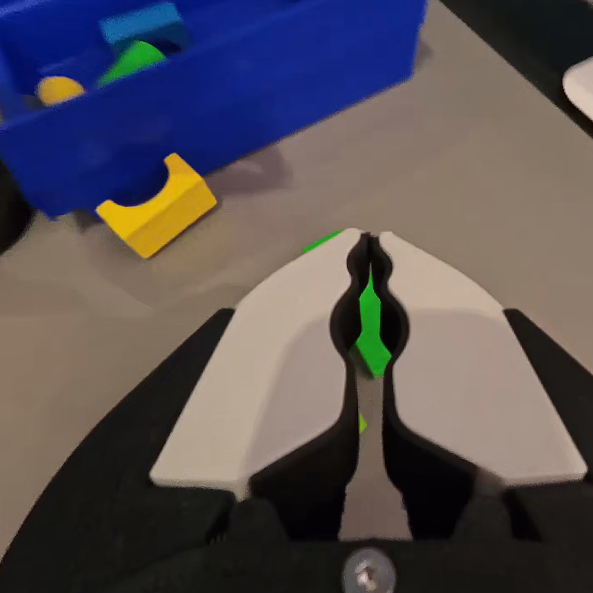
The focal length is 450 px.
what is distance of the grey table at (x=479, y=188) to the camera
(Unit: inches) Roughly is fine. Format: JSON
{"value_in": 12}
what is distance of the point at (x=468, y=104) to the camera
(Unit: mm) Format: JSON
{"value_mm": 336}
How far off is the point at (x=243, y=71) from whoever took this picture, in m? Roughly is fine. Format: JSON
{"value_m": 0.28}
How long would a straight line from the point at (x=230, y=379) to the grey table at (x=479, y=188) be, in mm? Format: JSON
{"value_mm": 277}
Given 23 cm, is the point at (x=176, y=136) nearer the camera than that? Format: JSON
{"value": false}
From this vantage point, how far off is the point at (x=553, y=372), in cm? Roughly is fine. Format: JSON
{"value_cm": 8}
